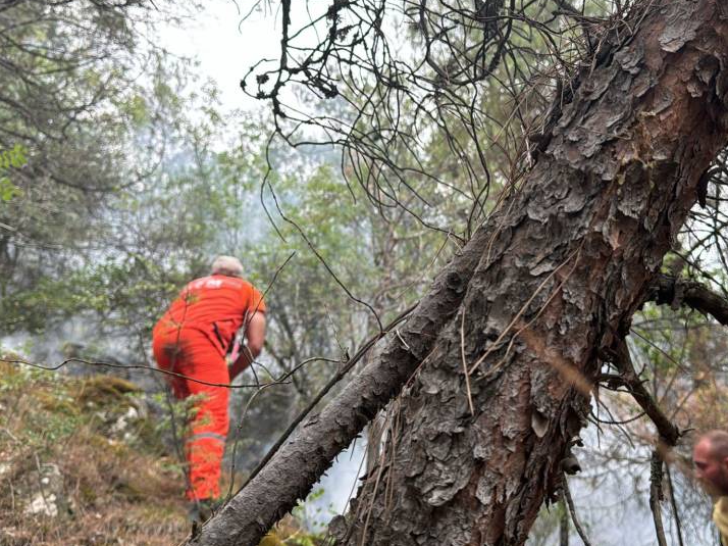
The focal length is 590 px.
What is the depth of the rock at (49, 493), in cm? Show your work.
Endpoints: (49, 462), (49, 517)
Physical span ≈ 30.1 cm
Span in the image = 517 - 462 = 55 px
Distance = focal length * physical span / span in the image = 590 * 30.1 / 55 = 322.9 cm
